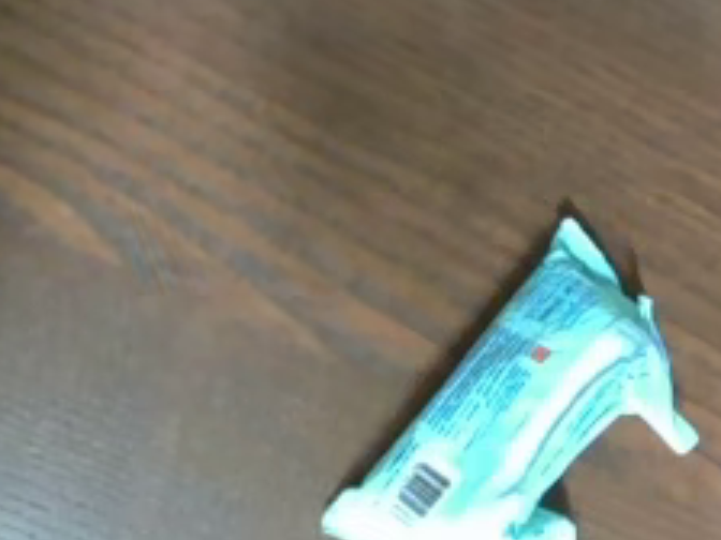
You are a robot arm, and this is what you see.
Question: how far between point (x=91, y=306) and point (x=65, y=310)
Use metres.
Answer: Approx. 0.008 metres.

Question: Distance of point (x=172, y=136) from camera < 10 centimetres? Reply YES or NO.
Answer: NO.

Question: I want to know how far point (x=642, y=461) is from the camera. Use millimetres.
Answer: Approx. 361 millimetres.

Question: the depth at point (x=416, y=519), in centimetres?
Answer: Approx. 31.7 centimetres.

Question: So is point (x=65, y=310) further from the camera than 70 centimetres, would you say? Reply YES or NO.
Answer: NO.

